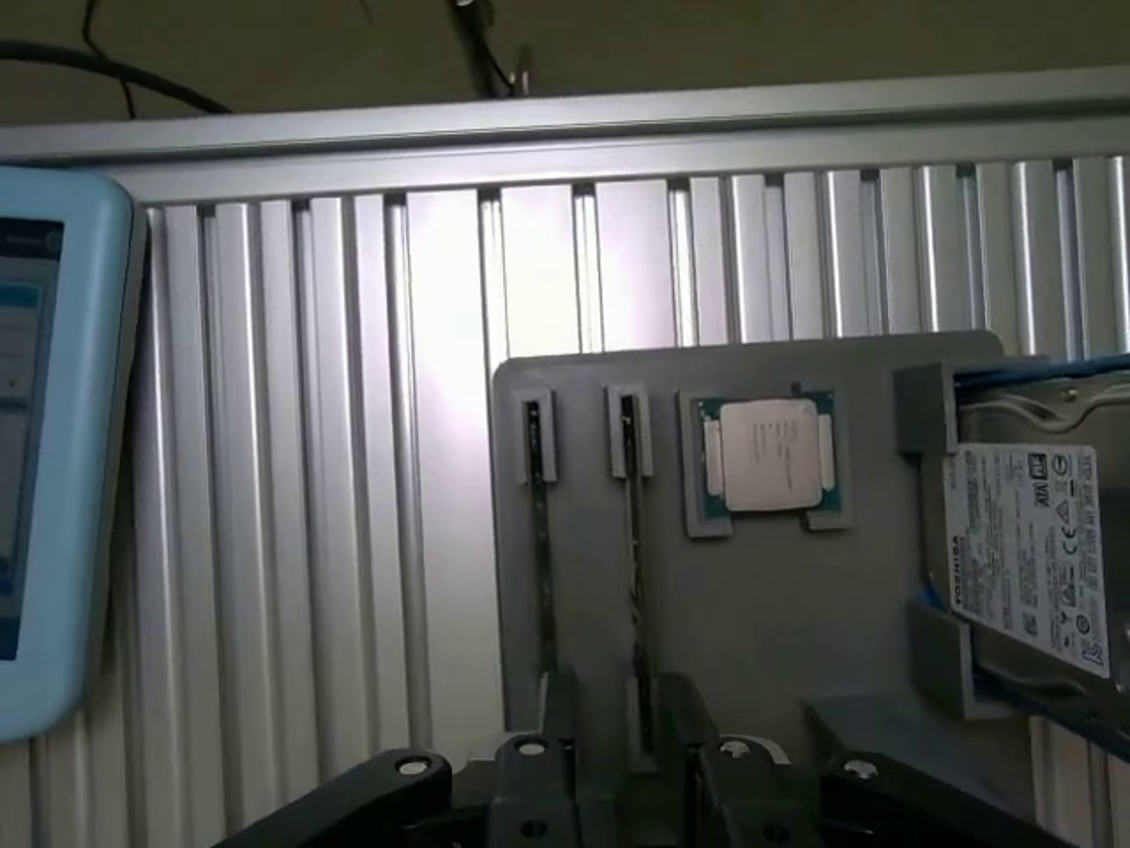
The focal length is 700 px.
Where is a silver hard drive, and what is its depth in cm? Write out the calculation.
Location: (1032, 548)
Edges: (1026, 371), (1026, 709)
Apparent size = 709 − 371 = 338 px
Physical size ≈ 10.8 cm
Distance = focal length × physical size ÷ apparent size = 700 × 10.8 ÷ 338 = 22.4 cm
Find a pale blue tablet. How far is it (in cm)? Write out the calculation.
Location: (53, 442)
Edges: (72, 172), (72, 712)
Apparent size = 712 − 172 = 540 px
Physical size ≈ 20.2 cm
Distance = focal length × physical size ÷ apparent size = 700 × 20.2 ÷ 540 = 26.2 cm
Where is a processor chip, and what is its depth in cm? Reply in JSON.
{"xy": [768, 456], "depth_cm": 26.7}
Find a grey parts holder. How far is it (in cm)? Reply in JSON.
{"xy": [742, 619], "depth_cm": 27.9}
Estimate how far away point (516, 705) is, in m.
0.283
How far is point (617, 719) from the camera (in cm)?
27.9
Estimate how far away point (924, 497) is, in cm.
27.1
